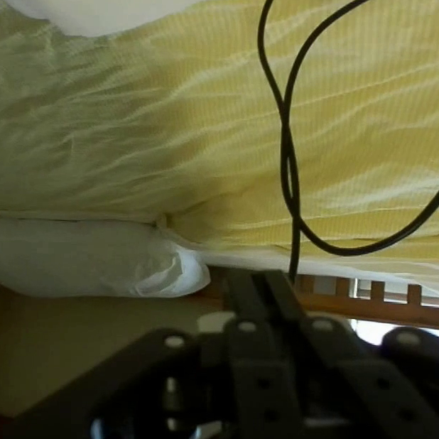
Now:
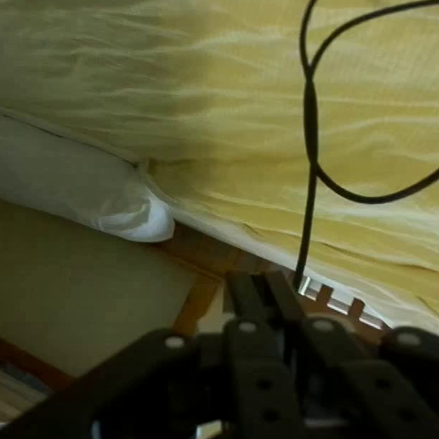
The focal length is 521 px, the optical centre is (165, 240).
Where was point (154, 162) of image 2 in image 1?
[170, 215]
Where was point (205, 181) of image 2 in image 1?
[223, 217]
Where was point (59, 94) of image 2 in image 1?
[64, 182]
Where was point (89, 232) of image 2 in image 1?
[131, 302]
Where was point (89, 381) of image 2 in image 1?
on the gripper
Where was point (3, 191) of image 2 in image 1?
[40, 288]
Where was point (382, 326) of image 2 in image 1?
out of view
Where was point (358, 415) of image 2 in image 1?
on the gripper
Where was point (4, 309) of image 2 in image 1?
hidden
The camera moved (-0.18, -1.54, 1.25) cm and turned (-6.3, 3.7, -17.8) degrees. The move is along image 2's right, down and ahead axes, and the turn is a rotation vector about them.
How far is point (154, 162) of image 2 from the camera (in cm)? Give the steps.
Same point in image 1: (170, 215)
Lens distortion: small
Corrected for the turn = (170, 215) rotated by (6.3, -3.7, 17.8) degrees = (153, 155)
Disparity in y = 155 - 162 = -7 px, too small to triangulate
Depth by eye ~ 110.3 cm
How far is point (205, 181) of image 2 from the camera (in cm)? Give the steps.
Same point in image 1: (223, 217)
Lens distortion: small
Corrected for the turn = (223, 217) rotated by (6.3, -3.7, 17.8) degrees = (203, 174)
Disparity in y = 174 - 181 = -7 px, too small to triangulate
Depth by eye ~ 98.8 cm
